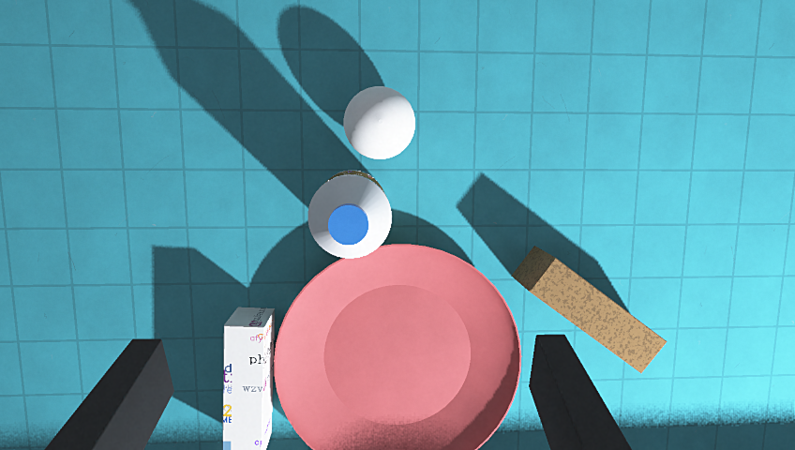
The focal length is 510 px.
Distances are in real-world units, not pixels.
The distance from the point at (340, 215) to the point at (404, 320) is 201 mm.
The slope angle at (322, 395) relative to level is 21 deg.
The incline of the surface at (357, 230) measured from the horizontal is 0 deg.
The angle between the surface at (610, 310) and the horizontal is 0 deg.
